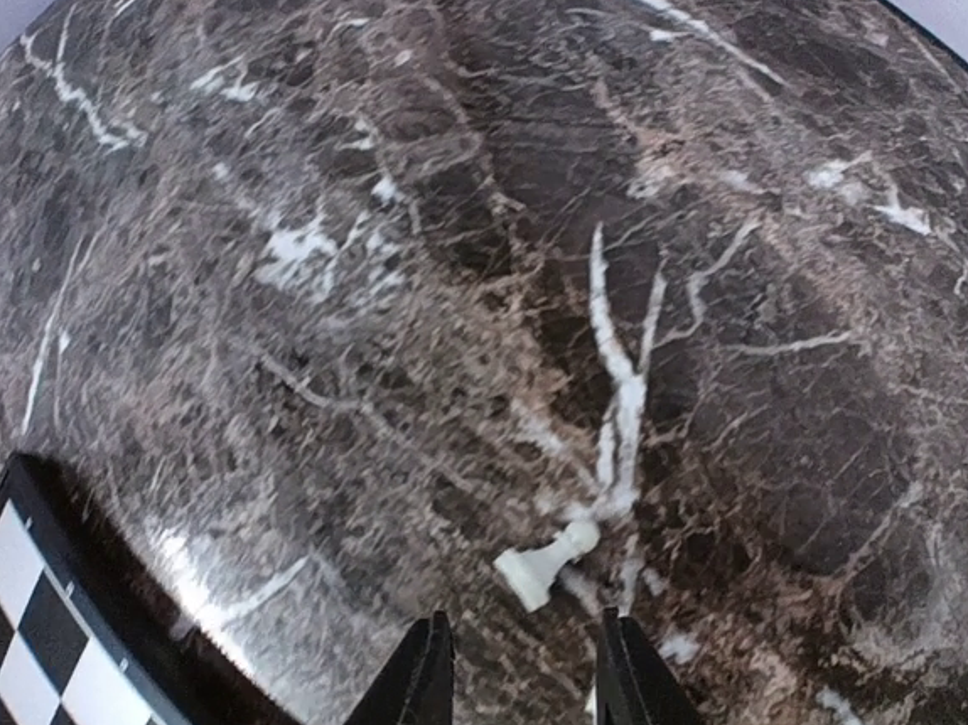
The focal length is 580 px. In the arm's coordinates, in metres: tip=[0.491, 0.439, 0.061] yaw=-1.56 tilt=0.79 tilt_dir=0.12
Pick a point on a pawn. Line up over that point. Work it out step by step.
Pawn: pixel (532, 569)
Going straight down, the gripper lands at: (543, 617)
Error right in the image ≈ -0.003 m
Error up in the image ≈ 0.012 m
Image right, in the arm's axes = (cos(yaw), sin(yaw)) = (cos(-1.56), sin(-1.56)) = (0.011, -1.000)
Image up, in the arm's axes = (-sin(yaw), cos(yaw)) = (1.000, 0.011)
Move = error right · image right + error up · image up = -0.003 · (0.011, -1.000) + 0.012 · (1.000, 0.011) = (0.012, 0.003) m
New position = tip + move = (0.491, 0.439) + (0.012, 0.003) = (0.503, 0.442) m
Distance to move = √(0.012² + 0.003²) = 0.012 m
Lined up before the move (within 0.02 m)? 0.012 < 0.02, so yes
